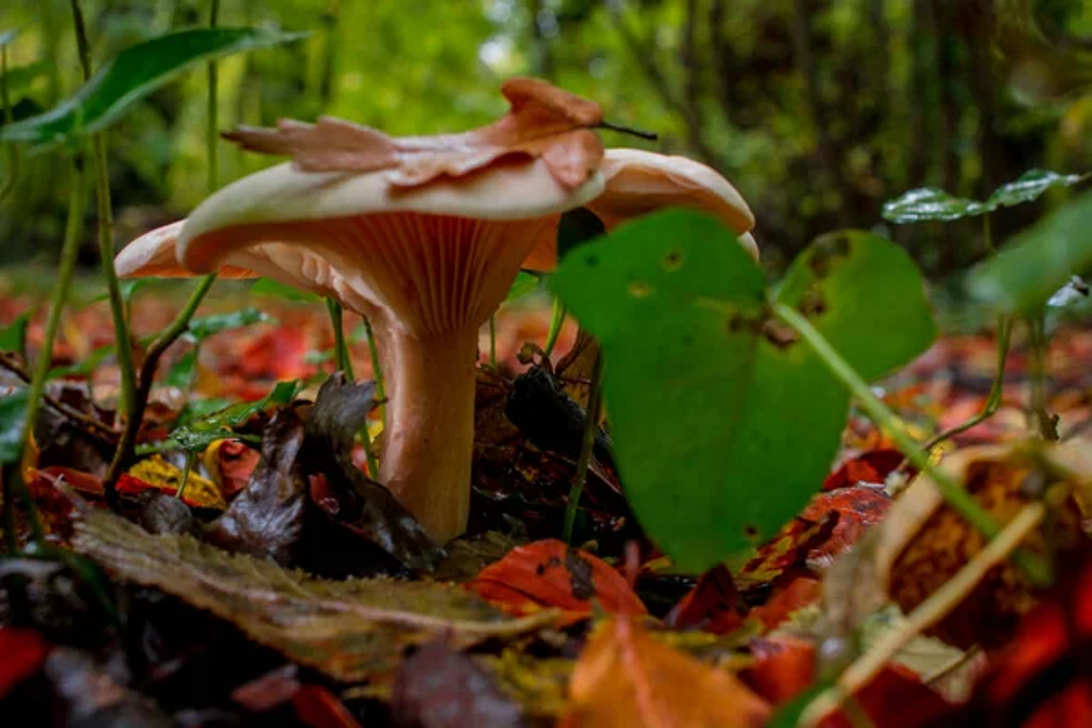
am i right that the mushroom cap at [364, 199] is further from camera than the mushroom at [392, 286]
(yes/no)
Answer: no
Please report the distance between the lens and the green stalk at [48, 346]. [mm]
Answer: 230 mm
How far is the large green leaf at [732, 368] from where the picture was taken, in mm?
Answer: 213 mm
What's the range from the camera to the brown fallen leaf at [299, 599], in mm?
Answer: 225 mm
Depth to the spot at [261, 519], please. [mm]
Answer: 256 mm
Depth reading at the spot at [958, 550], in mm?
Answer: 215 mm
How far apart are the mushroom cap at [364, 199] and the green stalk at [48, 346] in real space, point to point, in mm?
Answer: 60 mm
